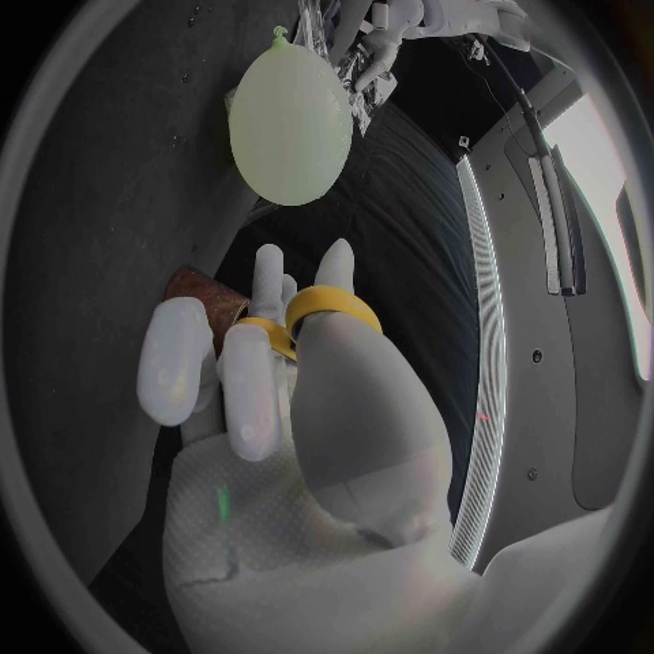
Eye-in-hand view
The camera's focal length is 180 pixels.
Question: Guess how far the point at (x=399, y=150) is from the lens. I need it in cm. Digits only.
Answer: 129.7

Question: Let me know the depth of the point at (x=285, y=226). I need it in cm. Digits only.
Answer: 73.4

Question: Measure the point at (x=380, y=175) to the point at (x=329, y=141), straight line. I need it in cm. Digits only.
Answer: 121.1

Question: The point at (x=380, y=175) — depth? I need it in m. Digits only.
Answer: 1.080

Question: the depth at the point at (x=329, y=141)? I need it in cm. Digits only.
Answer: 16.4

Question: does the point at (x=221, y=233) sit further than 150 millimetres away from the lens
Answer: yes

